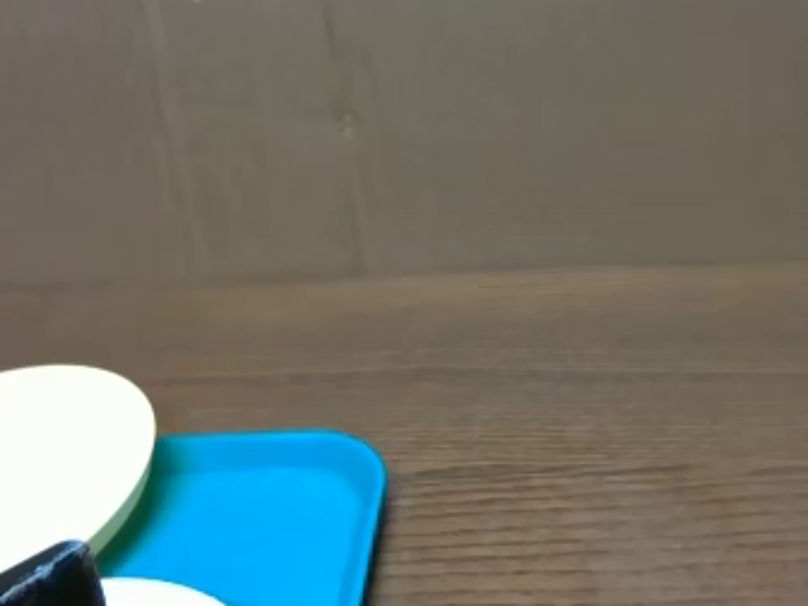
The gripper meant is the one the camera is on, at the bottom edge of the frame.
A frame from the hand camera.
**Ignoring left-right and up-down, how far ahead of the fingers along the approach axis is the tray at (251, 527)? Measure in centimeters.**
Roughly 22.3 cm ahead of the tips.

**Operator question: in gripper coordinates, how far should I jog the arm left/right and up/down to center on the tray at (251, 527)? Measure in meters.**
Go 0.108 m to the left and 0.185 m down.

